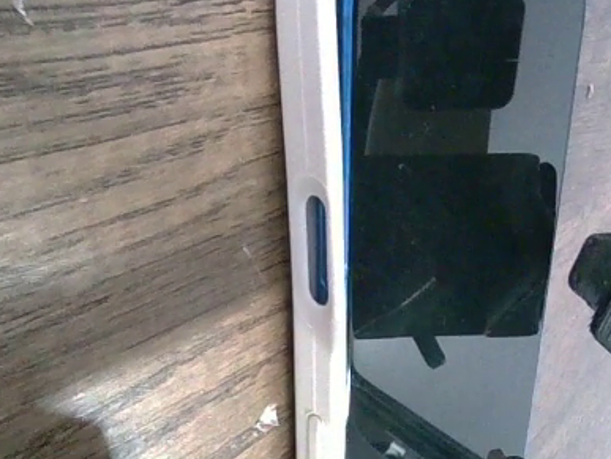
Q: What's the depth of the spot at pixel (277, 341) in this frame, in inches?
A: 4.6 in, roughly.
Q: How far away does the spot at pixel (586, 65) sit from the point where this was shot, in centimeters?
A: The depth is 19.8 cm.
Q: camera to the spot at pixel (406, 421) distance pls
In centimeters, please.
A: 12.9 cm.
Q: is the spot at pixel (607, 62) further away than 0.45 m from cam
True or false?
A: False
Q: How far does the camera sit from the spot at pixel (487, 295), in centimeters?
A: Roughly 14.0 cm from the viewpoint.
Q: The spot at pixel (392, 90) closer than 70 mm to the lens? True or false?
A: False
